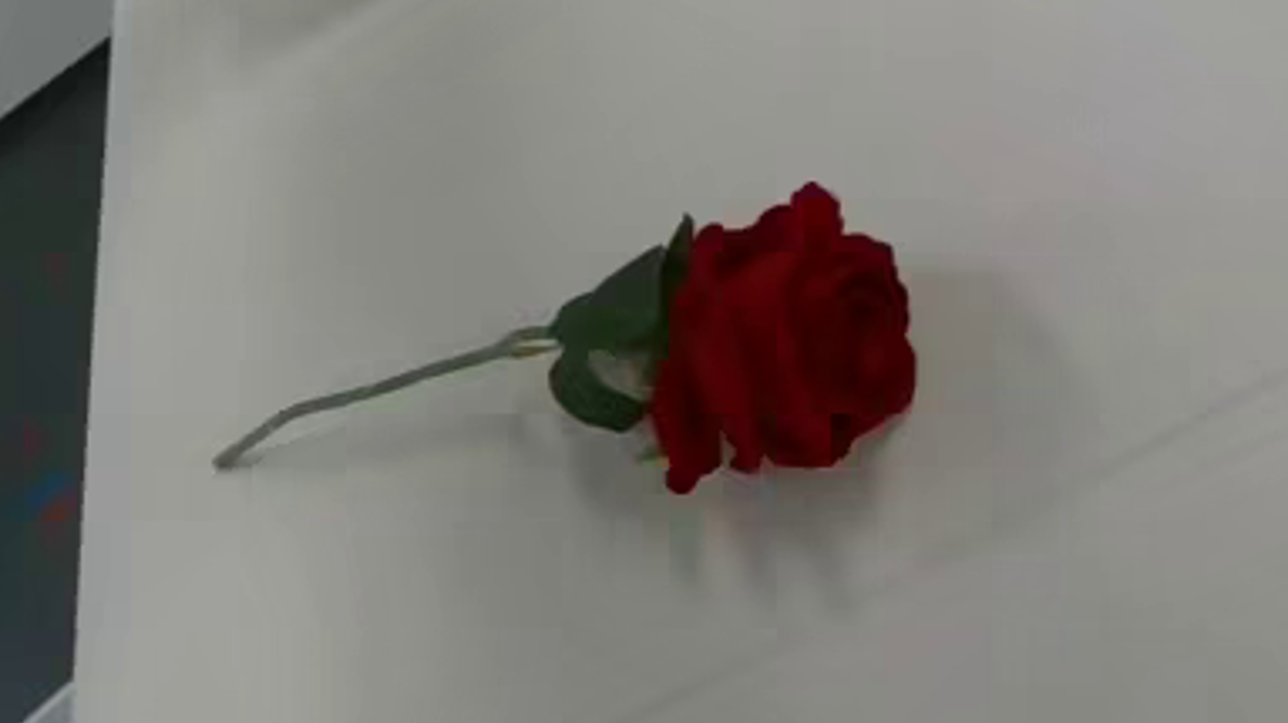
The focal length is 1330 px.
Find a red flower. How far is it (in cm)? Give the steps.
Pixel: (791, 337)
Edges: (755, 227), (800, 465)
Span in pixels = sqrt((800 - 755)^2 + (465 - 227)^2) = 242 px
True span ≈ 7.0 cm
Distance from the camera = focal length * true span / span in pixels = 1330 * 7.0 / 242 = 38.5 cm
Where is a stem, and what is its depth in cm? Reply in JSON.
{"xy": [526, 337], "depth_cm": 48.0}
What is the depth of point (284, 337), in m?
0.590
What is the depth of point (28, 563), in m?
1.881
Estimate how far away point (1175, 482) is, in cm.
33.2
